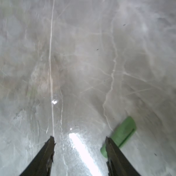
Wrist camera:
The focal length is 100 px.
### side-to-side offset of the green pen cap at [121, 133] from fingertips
right 2.2 in

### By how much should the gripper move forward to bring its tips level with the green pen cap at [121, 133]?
approximately 1.1 in

